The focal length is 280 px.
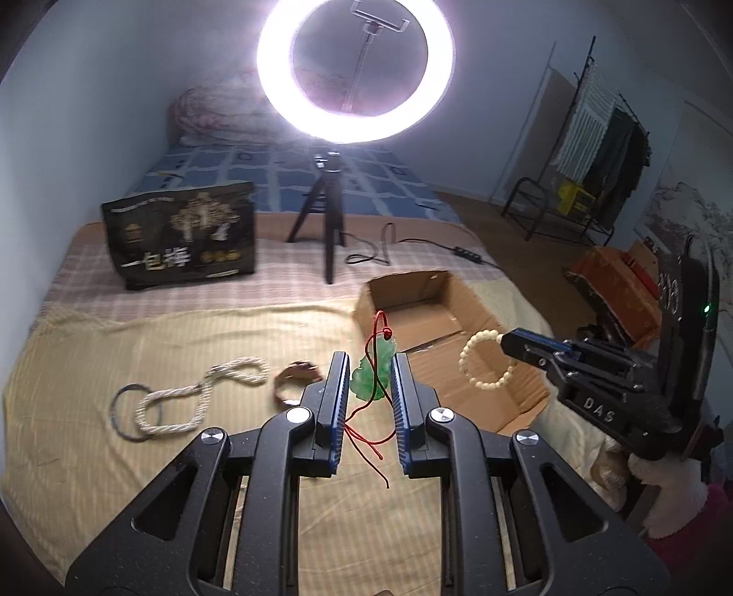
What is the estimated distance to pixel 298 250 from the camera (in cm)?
49.4

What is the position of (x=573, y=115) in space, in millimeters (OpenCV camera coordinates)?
(1371, -1152, 1231)

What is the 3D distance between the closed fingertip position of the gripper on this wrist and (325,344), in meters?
0.238

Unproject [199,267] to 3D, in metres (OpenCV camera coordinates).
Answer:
(-0.247, -0.033, 0.365)

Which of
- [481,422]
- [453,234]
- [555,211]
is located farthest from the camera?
[555,211]

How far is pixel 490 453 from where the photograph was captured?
0.064 m

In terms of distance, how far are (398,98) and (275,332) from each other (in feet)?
1.178

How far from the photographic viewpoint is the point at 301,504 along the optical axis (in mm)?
208

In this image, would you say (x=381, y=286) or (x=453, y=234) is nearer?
(x=381, y=286)

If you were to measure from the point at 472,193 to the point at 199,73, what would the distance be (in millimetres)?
2008

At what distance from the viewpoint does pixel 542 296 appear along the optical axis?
1.261 m

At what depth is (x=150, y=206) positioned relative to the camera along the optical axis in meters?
0.282

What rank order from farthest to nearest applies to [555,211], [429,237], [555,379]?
[555,211] → [429,237] → [555,379]

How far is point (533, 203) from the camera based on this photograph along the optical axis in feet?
5.507

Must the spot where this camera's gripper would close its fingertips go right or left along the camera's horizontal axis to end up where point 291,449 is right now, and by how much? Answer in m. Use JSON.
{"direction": "left", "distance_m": 0.020}

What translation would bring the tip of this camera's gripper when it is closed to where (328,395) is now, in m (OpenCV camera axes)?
(-0.013, 0.001, -0.042)

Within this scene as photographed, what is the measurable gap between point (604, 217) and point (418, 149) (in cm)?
187.5

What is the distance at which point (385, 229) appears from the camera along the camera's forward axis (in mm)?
622

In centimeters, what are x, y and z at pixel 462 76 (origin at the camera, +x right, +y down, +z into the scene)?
(60.6, -135.1, 134.7)

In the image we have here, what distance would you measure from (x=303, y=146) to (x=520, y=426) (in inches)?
44.86

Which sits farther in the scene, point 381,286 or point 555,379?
point 381,286

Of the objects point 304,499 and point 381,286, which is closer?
point 304,499

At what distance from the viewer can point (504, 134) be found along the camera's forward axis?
1.707 metres

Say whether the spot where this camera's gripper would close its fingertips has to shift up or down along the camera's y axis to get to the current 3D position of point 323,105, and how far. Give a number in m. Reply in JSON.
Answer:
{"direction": "up", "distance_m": 0.272}

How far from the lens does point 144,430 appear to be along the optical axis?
0.201 metres

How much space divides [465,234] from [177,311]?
682 millimetres

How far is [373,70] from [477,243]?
527 millimetres
